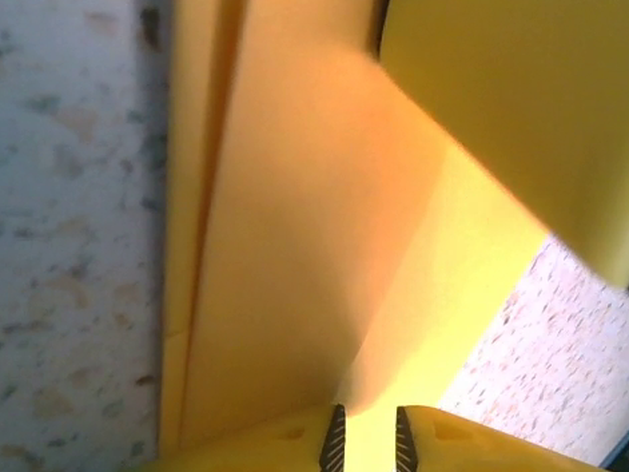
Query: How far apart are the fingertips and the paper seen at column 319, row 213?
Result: The gap is 4.4 centimetres.
